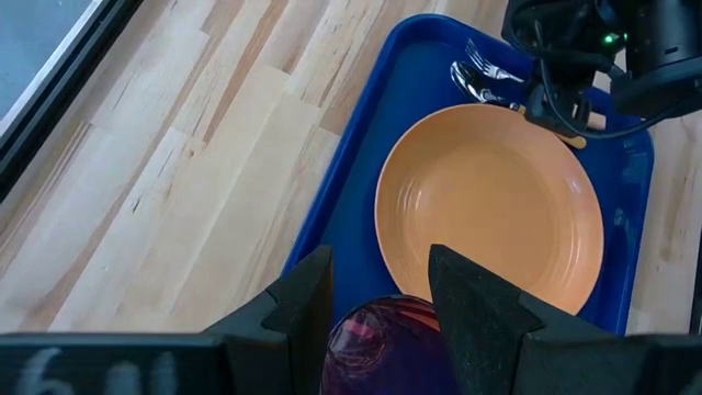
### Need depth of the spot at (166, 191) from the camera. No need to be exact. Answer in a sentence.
The camera is separated from the spot at (166, 191) by 0.36 meters.

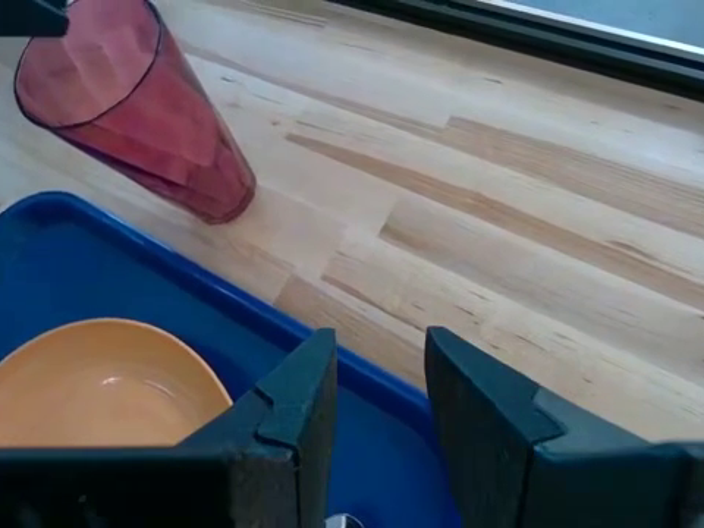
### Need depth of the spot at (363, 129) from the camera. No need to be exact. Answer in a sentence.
The camera is separated from the spot at (363, 129) by 0.39 meters.

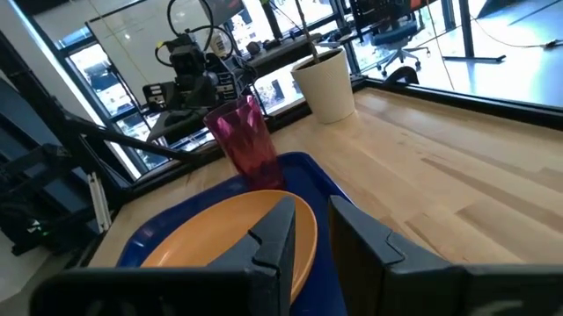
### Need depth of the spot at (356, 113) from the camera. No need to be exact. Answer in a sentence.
The camera is separated from the spot at (356, 113) by 0.66 meters.

